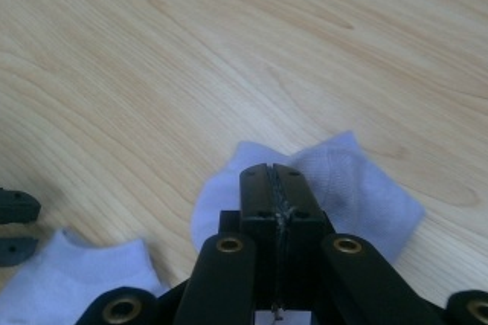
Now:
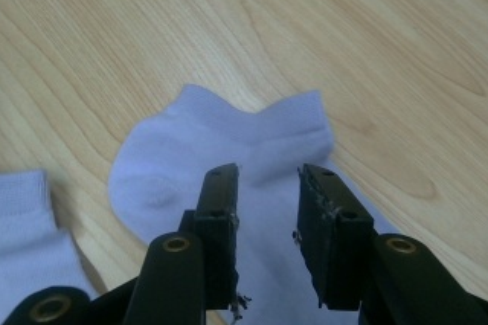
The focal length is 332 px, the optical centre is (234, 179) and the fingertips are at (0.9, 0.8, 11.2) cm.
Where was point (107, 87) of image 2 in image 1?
[175, 162]
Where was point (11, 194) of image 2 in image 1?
[122, 261]
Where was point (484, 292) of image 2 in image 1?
out of view
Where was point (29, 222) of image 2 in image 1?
[139, 281]
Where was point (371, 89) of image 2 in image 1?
[396, 118]
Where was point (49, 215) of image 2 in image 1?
[152, 274]
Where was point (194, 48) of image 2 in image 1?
[237, 115]
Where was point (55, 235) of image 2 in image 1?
[159, 288]
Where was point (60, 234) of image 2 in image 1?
[162, 286]
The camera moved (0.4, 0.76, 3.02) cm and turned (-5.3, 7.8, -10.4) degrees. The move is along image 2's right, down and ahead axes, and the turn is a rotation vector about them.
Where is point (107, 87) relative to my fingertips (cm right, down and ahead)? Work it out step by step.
In image 1: (175, 162)
Lens distortion: small
Without the rotation = (175, 162) rotated by (5.3, -7.8, 10.4) degrees = (133, 115)
Disparity in y = 115 - 87 = 28 px
Pixels from centre = 115 - 179 = -64 px
Depth = (focal length * move down - pixels from centre * move ahead) / disparity = (332 * 0.76 - (-64) * 3.02) / 28 = (252.32 - (-193.28)) / 28 = 445.6 / 28 = 15.9 cm
Right of the camera = (x - centre x) * depth / focal length = (107 - 234) * 15.9 / 332 = -6.1 cm
Down from the camera = (y - centre y) * depth / focal length = (87 - 179) * 15.9 / 332 = -4.4 cm
Offset = (right, down, depth) - fingertips = (-6.1, -4.4, 15.9) - (0.9, 0.8, 11.2) = (-7.0, -5.2, 4.7) cm
Between the fingers? no
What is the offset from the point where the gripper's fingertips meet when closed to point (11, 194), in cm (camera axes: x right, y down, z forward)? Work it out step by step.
In image 1: (122, 261)
Lens distortion: small
Without the rotation = (122, 261) rotated by (5.3, -7.8, 10.4) degrees = (60, 207)
Disparity in x = 60 - 11 = 49 px
Pixels from centre = 60 - 234 = -174 px
Depth = (focal length * move right - pixels from centre * move ahead) / disparity = (332 * 0.4 - (-174) * 3.02) / 49 = (132.8 - (-525.48)) / 49 = 658.28 / 49 = 13.4 cm
Right of the camera = (x - centre x) * depth / focal length = (11 - 234) * 13.4 / 332 = -9.0 cm
Down from the camera = (y - centre y) * depth / focal length = (194 - 179) * 13.4 / 332 = 0.6 cm
Offset = (right, down, depth) - fingertips = (-9.0, 0.6, 13.4) - (0.9, 0.8, 11.2) = (-9.9, -0.2, 2.2) cm
Between the fingers? no
